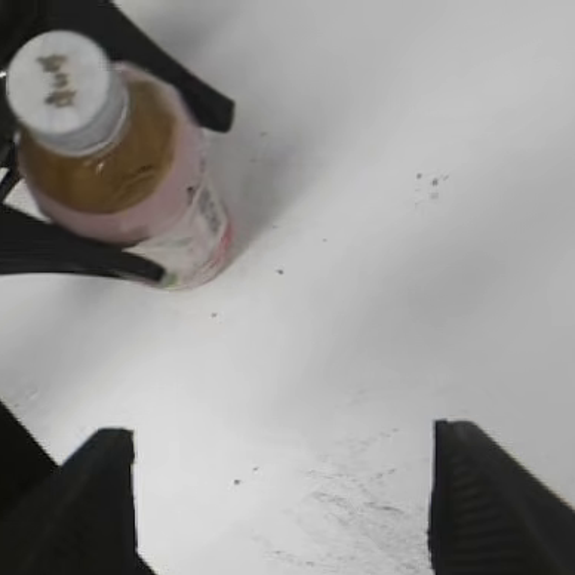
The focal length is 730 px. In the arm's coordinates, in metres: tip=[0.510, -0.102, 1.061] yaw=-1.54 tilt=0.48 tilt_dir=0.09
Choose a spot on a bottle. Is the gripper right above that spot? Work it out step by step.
Bottle: pixel (131, 171)
Spot straight below the gripper: (289, 399)
Error right in the image ≈ -0.050 m
Error up in the image ≈ 0.081 m
Image right, in the arm's axes = (cos(yaw), sin(yaw)) = (cos(-1.54), sin(-1.54)) = (0.031, -1.000)
Image up, in the arm's axes = (-sin(yaw), cos(yaw)) = (1.000, 0.031)
Move = error right × image right + error up × image up = -0.050 × (0.031, -1.000) + 0.081 × (1.000, 0.031) = (0.079, 0.053) m
Goal = tip + move = (0.510, -0.102) + (0.079, 0.053) = (0.589, -0.049) m
Length of the move = √(0.079² + 0.053²) = 0.095 m
Lined up (within 0.02 m)? 0.095 ≥ 0.02, so no
